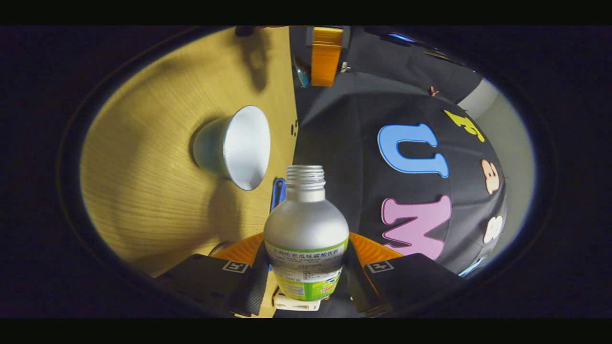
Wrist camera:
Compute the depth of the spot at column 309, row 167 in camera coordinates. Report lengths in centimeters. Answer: 10.5 cm
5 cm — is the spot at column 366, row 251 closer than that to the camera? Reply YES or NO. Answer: NO
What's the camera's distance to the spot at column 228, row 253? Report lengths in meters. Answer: 0.086 m
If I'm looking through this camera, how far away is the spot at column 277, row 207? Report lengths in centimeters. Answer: 11.1 cm
